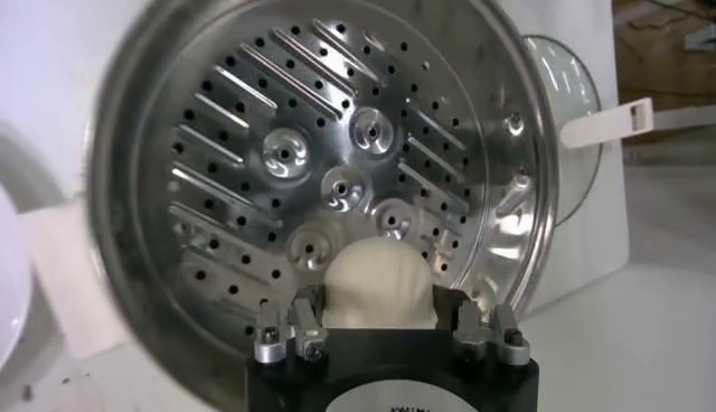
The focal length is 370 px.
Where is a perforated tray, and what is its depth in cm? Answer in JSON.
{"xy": [303, 169], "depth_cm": 27.1}
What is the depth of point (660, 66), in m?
1.75
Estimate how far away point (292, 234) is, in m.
0.27
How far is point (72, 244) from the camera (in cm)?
18.3
